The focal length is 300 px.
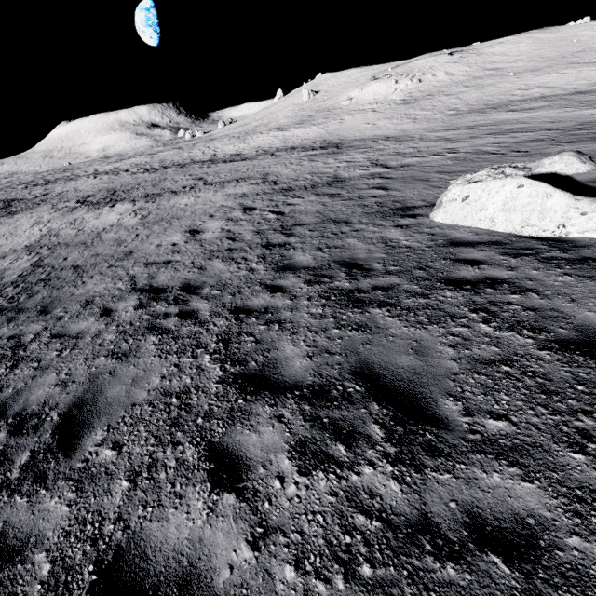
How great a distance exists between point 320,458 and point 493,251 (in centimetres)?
586

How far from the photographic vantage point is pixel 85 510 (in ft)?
9.25

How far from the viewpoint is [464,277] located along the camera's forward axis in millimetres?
5555

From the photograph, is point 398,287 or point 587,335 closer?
point 587,335

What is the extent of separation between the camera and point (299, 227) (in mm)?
10781

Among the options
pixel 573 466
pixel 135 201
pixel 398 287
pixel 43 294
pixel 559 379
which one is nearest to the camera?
pixel 573 466

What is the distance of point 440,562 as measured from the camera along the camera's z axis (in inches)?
79.8

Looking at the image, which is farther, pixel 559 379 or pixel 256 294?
pixel 256 294

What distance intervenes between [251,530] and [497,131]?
2737 cm

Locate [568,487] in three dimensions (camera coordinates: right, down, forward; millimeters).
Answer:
(2074, 1453, 2285)

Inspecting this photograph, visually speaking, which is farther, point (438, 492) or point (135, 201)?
point (135, 201)

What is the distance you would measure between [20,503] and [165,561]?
1901 mm

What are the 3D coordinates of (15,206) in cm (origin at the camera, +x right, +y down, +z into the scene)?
(-2927, -950, 3086)

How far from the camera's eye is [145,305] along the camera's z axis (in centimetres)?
707

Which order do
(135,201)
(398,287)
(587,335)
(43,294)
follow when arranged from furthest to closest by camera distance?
(135,201)
(43,294)
(398,287)
(587,335)

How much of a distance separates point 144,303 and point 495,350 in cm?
714

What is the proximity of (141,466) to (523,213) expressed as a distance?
8.78 m

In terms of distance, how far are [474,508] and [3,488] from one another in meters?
4.64

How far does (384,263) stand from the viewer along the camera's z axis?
22.6 ft

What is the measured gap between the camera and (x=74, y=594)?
7.35 ft

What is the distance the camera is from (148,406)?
395 cm

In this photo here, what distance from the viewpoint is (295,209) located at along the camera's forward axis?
1303cm

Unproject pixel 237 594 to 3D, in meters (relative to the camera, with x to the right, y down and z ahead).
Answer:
(-0.42, 2.06, 2.07)
